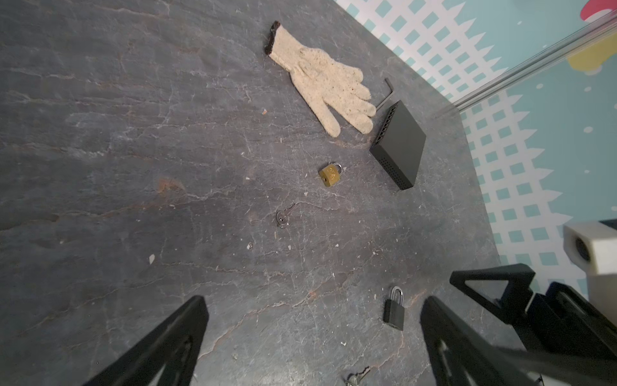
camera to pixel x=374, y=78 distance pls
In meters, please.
The camera is 0.473 m from pixel x=374, y=78.

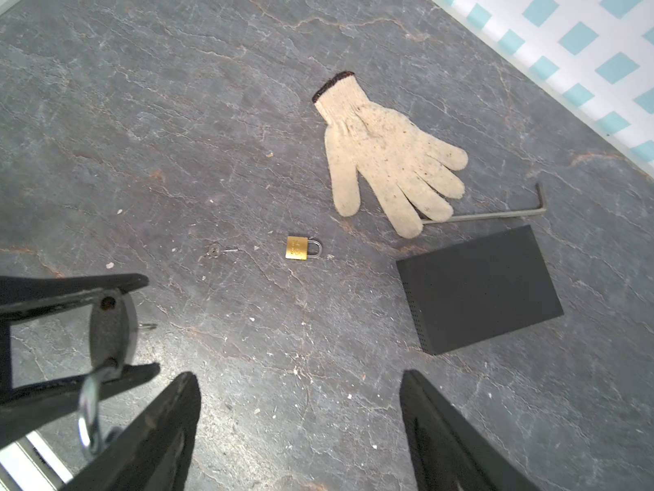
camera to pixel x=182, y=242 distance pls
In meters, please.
The camera is 0.307 m from pixel x=182, y=242.

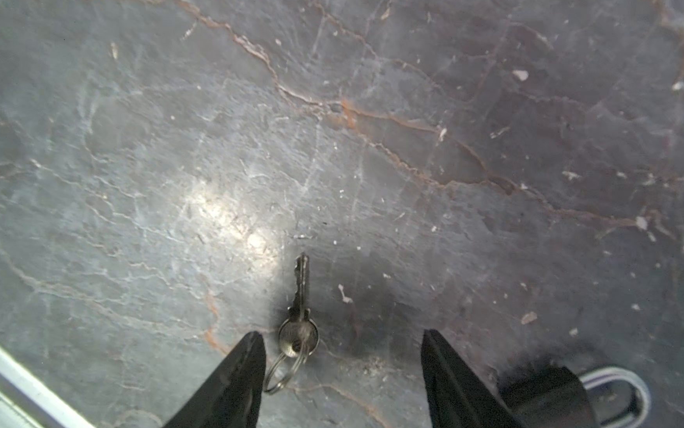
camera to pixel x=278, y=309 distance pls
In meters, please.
The camera is 0.110 m from pixel x=278, y=309.

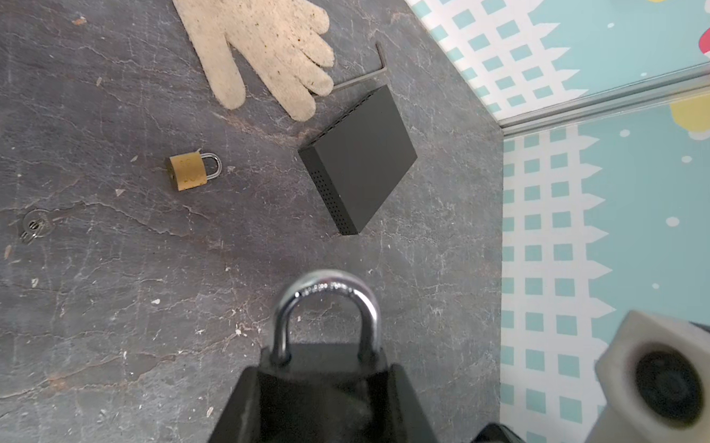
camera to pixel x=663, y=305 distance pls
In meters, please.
The camera is 0.600 m from pixel x=663, y=305.

